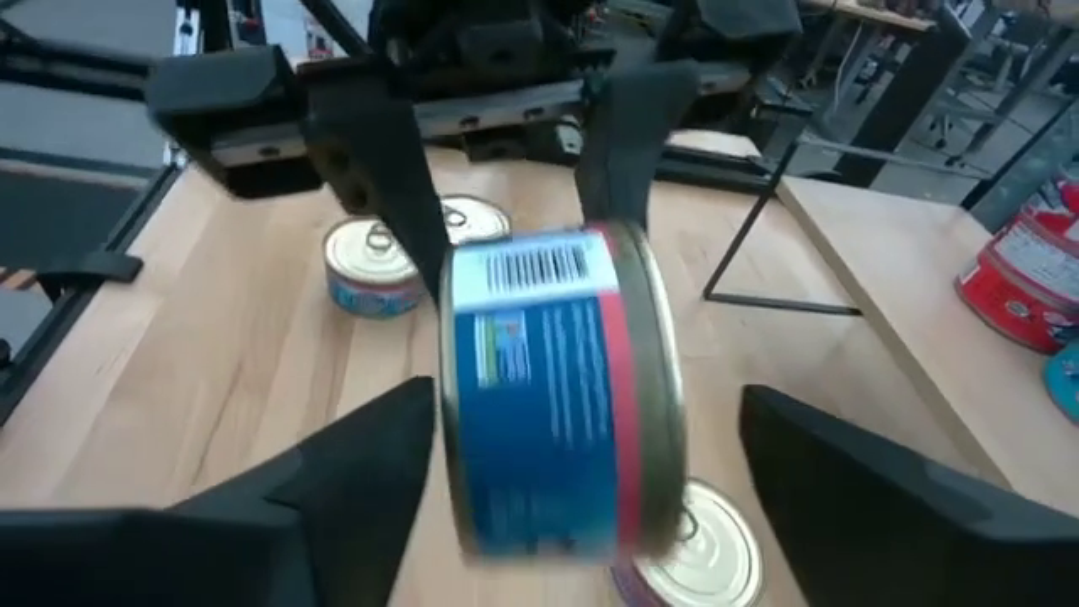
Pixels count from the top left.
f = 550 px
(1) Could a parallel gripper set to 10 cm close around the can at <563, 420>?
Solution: yes
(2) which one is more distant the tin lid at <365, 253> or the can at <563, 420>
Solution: the tin lid
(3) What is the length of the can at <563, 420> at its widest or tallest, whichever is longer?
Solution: 6.9 cm
